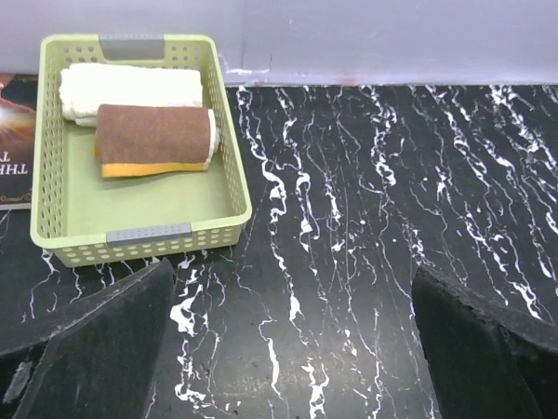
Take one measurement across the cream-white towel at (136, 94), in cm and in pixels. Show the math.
Actual size ~ 16.9 cm
Edge pixels: (59, 94), (202, 94)
Size in the image = 202 - 59 = 143 px
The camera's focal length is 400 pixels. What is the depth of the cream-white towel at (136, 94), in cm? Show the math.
Depth = focal length * actual size / size in the image = 400 * 16.9 / 143 = 47.3 cm
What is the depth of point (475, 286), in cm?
53.0
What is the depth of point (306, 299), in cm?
47.7
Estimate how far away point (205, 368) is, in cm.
41.9
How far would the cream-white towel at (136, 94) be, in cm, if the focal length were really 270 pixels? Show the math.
Depth = focal length * actual size / size in the image = 270 * 16.9 / 143 = 31.9 cm
